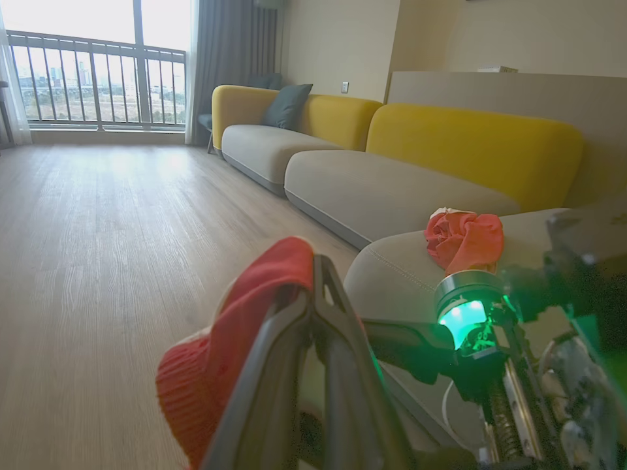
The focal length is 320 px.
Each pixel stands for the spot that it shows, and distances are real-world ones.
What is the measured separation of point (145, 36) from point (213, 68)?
727 mm

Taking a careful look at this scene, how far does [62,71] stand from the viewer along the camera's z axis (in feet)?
9.51

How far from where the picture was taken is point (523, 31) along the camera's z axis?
176.8 cm

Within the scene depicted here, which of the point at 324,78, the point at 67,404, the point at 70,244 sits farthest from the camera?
the point at 324,78

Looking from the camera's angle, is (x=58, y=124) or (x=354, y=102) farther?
(x=58, y=124)

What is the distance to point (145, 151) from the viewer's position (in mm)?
2994

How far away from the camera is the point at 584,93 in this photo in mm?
1415

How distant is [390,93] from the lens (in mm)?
2368

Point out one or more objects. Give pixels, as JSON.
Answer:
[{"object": "bright railed window", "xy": [100, 65]}]

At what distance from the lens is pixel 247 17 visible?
338.1cm

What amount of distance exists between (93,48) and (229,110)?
5.115 ft

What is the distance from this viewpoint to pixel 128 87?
328.2cm

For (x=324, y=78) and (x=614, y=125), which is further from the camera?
(x=324, y=78)

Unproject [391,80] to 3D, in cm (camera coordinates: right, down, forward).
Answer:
(58.5, -116.8, 235.6)

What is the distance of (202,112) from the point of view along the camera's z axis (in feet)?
11.50

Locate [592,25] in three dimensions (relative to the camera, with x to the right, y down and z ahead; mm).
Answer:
(1411, -1059, 1488)

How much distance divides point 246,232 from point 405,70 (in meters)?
1.80

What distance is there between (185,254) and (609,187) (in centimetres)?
188.5
